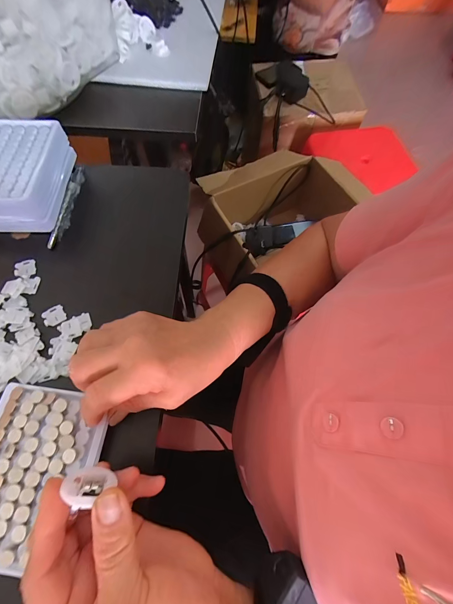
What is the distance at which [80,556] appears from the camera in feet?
0.523

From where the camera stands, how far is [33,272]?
12.11 inches

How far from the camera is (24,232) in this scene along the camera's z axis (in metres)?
0.329

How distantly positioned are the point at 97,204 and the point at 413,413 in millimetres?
471

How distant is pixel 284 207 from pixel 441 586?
743 millimetres

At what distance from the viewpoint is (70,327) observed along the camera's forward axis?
0.274 m

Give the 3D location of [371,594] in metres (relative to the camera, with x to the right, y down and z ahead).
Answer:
(0.081, 0.165, 0.138)

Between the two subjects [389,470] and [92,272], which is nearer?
[389,470]

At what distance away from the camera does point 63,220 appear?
1.095ft

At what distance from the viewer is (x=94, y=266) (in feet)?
1.616

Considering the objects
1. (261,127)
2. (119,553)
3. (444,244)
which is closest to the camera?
(119,553)

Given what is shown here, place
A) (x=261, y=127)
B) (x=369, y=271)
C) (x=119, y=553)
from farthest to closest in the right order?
(x=261, y=127), (x=369, y=271), (x=119, y=553)

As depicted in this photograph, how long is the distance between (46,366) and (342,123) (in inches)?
44.59

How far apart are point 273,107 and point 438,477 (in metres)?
1.022

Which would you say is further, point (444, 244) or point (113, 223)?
point (113, 223)

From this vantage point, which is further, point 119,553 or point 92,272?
point 92,272

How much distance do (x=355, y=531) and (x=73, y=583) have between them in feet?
0.562

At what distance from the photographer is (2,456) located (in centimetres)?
21.0

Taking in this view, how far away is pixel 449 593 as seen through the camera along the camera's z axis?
0.383 ft

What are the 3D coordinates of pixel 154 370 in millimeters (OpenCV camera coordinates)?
(-52, 51, 188)

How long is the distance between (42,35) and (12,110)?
0.314ft

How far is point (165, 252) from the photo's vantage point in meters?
0.506

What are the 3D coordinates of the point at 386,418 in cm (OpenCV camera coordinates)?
(10.1, 7.5, 16.4)
